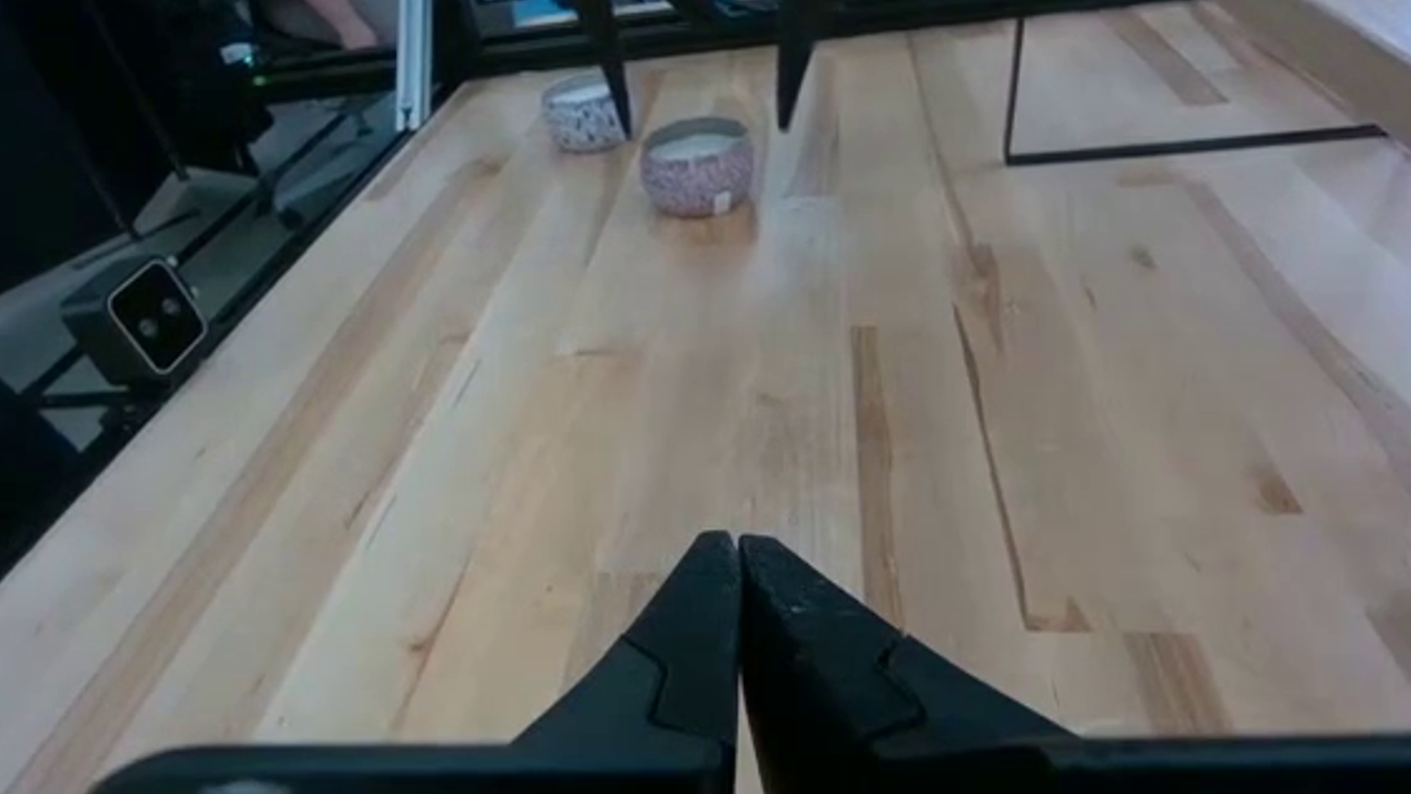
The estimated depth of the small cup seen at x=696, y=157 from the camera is 17 inches.
